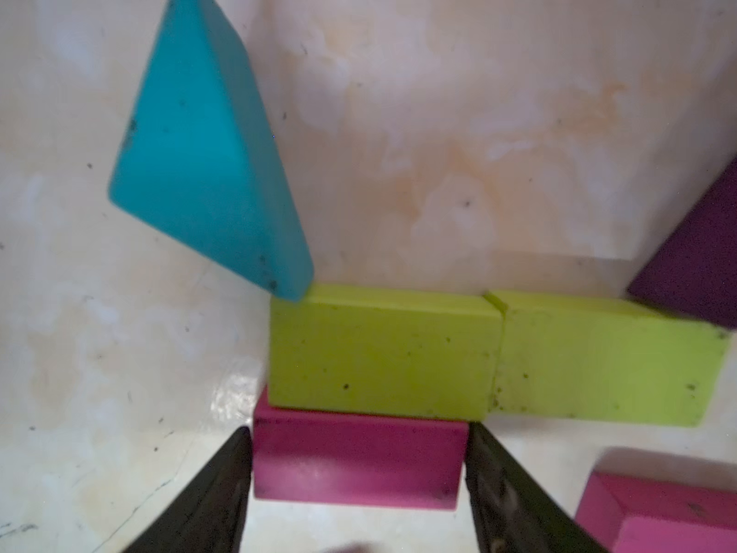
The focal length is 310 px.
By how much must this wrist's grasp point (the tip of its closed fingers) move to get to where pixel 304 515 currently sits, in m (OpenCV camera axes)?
(-0.019, 0.030, 0.014)

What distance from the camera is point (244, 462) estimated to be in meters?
0.09

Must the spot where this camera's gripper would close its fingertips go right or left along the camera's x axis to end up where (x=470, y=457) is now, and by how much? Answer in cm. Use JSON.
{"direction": "right", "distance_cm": 3.3}

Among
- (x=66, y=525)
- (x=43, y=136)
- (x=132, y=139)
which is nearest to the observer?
(x=132, y=139)

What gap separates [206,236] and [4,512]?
0.451 ft

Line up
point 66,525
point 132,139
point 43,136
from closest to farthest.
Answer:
1. point 132,139
2. point 43,136
3. point 66,525

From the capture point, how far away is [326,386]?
0.272ft

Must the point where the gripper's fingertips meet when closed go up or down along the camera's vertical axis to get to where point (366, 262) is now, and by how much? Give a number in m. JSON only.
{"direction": "up", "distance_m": 0.053}

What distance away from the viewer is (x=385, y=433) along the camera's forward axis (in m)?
0.09

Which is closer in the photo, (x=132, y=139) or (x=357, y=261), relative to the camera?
(x=132, y=139)

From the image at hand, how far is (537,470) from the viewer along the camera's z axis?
109 mm

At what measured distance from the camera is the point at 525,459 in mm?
108

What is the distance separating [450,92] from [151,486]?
15.1cm

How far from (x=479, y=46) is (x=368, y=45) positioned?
29 millimetres

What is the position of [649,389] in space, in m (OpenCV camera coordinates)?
(0.075, 0.028, 0.087)

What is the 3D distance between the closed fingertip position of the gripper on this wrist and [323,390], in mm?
26

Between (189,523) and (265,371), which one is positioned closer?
(189,523)

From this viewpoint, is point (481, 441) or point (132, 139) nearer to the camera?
point (132, 139)

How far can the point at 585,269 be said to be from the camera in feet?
0.31

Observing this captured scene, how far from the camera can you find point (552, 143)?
0.284ft

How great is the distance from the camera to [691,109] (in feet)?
0.28

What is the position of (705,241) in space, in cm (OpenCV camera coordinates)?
(8.8, -0.9, 8.6)

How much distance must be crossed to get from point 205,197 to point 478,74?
0.241 feet

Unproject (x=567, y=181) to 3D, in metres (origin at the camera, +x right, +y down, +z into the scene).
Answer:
(0.055, -0.025, 0.089)

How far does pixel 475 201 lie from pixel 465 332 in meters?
0.03

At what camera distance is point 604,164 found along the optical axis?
89 millimetres

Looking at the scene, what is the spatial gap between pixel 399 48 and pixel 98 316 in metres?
0.11
